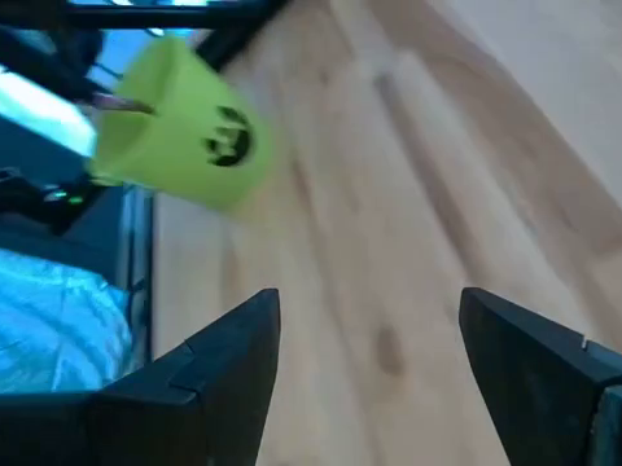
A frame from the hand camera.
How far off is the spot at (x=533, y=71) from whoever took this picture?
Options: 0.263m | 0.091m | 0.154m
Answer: 0.263m
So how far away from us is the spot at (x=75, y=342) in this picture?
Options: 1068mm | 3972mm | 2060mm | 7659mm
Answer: 2060mm
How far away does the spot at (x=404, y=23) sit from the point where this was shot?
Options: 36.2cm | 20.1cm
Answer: 36.2cm
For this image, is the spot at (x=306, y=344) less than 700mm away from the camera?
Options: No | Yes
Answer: Yes
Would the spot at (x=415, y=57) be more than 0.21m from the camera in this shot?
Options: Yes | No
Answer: Yes
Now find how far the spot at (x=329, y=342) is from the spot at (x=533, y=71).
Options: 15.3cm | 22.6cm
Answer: 22.6cm
